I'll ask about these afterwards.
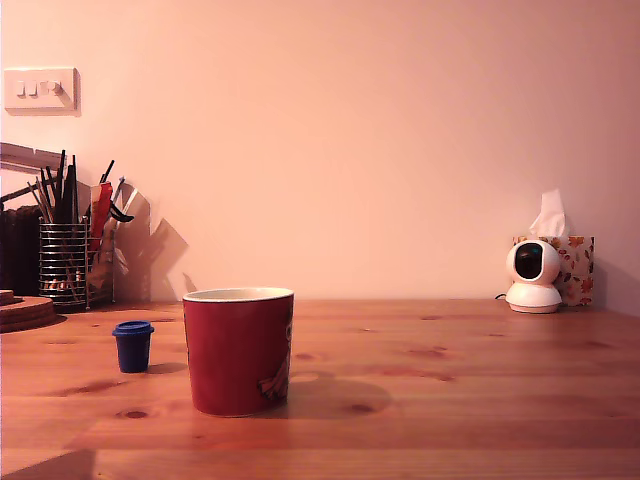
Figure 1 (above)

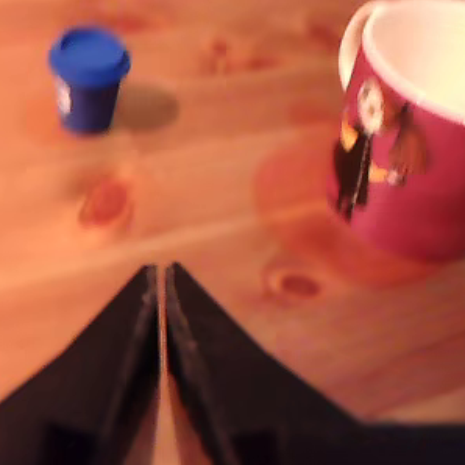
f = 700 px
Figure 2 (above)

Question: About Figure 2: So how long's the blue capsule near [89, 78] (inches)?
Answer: 2.0 in.

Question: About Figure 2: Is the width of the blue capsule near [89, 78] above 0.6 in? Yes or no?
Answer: Yes.

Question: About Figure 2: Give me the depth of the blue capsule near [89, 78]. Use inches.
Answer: 11.9 in.

